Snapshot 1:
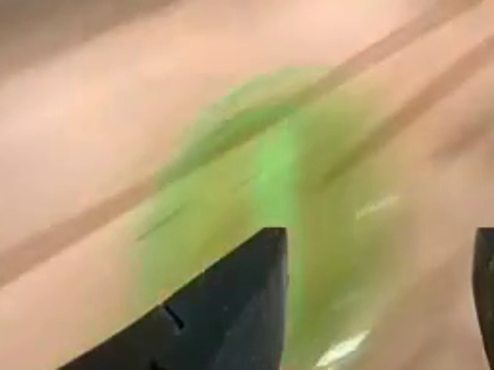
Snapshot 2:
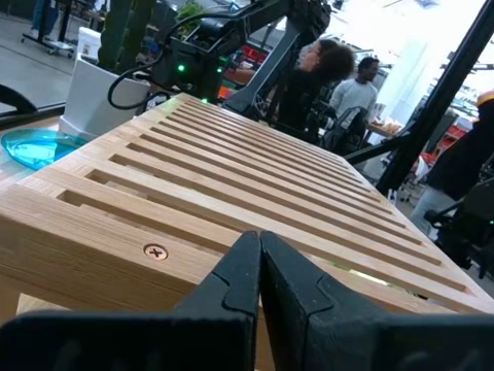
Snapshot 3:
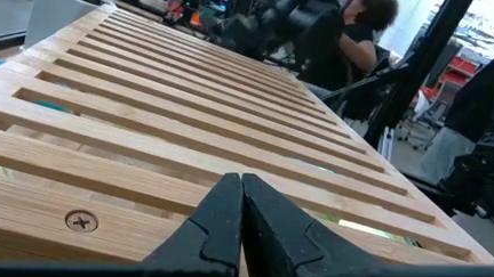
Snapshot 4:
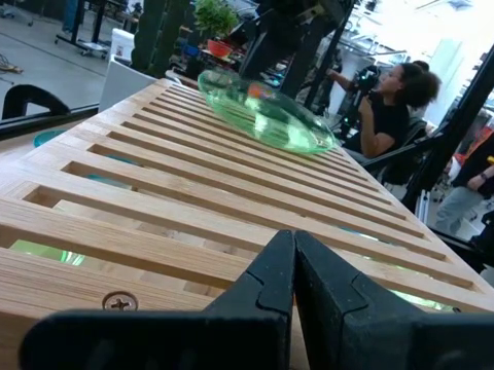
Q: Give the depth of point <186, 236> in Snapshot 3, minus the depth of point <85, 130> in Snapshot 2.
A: -52.2 cm.
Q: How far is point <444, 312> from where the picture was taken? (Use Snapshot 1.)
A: 40.9 cm.
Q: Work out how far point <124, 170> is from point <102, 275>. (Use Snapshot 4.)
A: 7.3 cm.
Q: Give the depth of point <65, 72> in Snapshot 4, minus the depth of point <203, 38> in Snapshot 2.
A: 362.1 cm.
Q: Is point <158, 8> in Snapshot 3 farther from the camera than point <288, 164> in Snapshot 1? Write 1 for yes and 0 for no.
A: 1
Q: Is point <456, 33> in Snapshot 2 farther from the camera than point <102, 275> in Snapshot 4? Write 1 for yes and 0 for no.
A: 1
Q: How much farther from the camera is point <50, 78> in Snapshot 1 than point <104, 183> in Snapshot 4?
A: 8.1 cm.
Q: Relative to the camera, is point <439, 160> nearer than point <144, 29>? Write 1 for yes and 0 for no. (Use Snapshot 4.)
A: 0
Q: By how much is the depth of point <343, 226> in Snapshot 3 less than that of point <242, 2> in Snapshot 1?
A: 10.3 cm.
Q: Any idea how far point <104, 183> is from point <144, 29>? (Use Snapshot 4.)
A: 54.5 cm.
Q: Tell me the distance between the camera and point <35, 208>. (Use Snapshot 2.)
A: 11.1 cm.
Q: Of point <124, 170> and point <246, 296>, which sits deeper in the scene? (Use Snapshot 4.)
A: Point <124, 170>.
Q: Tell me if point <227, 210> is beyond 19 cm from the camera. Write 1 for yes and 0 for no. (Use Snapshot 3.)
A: 0
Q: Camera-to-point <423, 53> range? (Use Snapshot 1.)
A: 36.0 cm.
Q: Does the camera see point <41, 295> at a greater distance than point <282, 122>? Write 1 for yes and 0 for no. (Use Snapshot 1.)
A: 0
